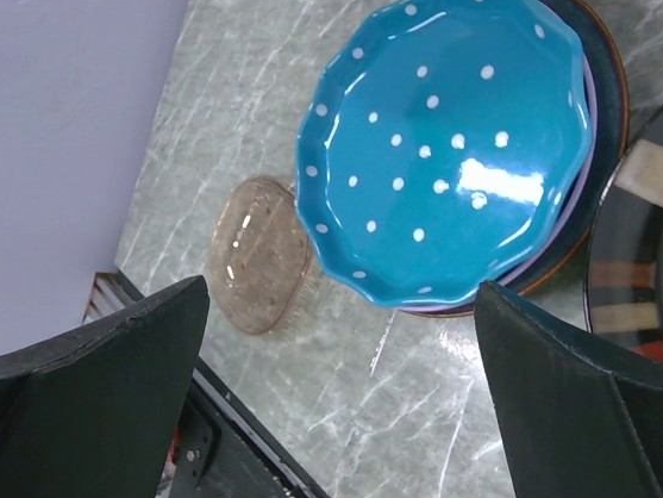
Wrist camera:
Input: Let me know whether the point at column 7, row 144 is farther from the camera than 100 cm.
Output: no
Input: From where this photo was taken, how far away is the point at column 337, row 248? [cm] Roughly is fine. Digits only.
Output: 31
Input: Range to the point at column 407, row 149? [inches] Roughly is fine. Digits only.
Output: 11
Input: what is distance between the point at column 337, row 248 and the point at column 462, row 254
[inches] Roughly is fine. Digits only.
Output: 3
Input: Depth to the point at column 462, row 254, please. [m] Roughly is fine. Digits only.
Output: 0.26
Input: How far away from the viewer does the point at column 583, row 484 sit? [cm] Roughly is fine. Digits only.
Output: 8
